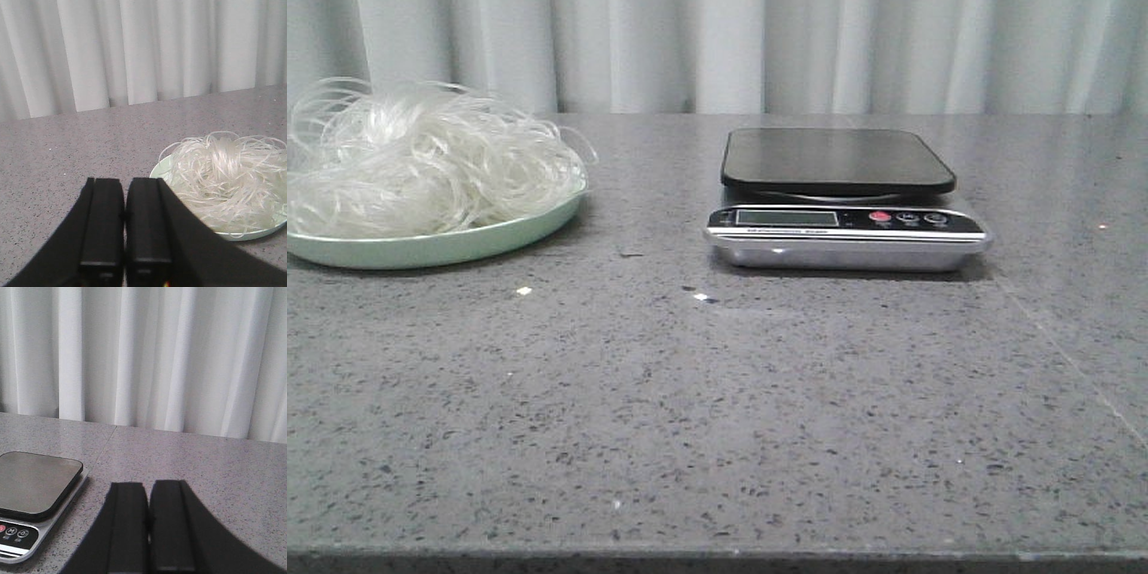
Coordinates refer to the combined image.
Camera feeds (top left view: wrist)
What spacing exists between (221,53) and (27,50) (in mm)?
458

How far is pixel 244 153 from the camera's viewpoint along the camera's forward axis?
352mm

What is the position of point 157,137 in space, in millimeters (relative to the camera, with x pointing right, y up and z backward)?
(27, 11, -553)

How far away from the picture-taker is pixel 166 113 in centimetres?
65.2

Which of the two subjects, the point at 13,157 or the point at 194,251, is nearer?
the point at 194,251

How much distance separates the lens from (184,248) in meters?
0.07

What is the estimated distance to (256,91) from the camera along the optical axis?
0.72 meters

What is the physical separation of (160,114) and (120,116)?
0.09 meters

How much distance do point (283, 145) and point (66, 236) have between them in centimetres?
48.1

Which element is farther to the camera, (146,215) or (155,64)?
(155,64)

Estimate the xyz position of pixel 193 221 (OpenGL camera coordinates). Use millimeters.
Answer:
(14, -22, -84)

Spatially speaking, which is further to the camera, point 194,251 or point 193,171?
point 193,171

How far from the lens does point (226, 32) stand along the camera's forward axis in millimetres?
695

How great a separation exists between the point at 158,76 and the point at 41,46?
29.0cm

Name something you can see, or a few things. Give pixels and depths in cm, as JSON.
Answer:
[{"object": "plate", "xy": [253, 236], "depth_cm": 31.6}]

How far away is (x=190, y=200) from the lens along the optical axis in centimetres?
32.9

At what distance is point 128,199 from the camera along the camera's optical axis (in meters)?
0.10

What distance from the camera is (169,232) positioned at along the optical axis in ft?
0.28
